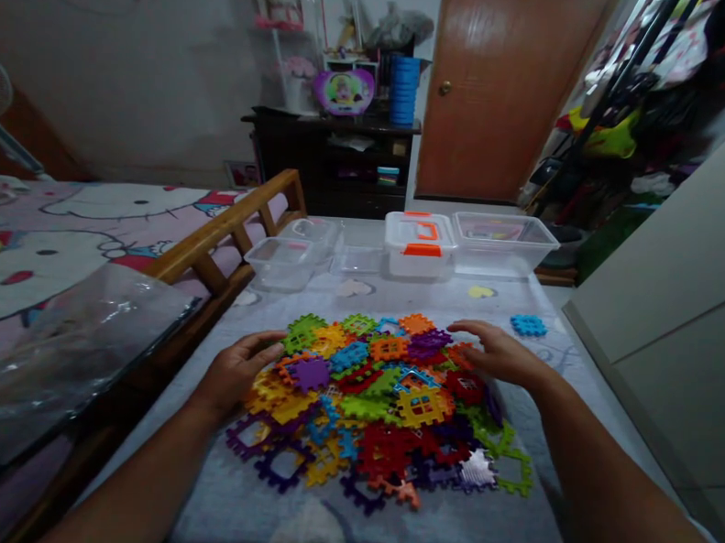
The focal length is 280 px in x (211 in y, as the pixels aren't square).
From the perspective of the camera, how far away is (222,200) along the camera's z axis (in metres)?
1.116

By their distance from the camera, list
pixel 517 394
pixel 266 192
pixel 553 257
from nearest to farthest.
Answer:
pixel 517 394 → pixel 266 192 → pixel 553 257

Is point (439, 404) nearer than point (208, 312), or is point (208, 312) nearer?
point (439, 404)

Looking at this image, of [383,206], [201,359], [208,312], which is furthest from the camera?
[383,206]

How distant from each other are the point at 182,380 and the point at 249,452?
0.532 feet

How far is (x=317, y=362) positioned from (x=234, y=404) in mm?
110

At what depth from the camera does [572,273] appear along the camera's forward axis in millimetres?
1404

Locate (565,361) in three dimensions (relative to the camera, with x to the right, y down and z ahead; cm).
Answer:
(32.6, 19.2, 41.1)

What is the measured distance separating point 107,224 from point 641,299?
1675 mm

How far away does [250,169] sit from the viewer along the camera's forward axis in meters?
2.445

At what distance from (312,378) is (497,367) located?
23.2 cm

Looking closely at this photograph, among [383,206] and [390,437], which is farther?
[383,206]

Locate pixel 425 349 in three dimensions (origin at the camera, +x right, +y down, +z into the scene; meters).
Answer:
(0.091, 0.150, 0.393)

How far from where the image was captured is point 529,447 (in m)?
0.308

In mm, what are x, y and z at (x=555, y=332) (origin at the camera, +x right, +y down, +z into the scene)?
(344, 143, 460)

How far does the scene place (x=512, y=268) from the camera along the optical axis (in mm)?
626

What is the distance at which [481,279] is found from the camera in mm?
596

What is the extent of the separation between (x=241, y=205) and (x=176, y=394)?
0.542 metres

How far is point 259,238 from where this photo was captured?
0.841 metres

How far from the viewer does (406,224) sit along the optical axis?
2.033 ft

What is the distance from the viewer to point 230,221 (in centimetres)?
67.5

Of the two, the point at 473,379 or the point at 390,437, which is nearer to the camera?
the point at 390,437

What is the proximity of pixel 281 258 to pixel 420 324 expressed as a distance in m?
0.357
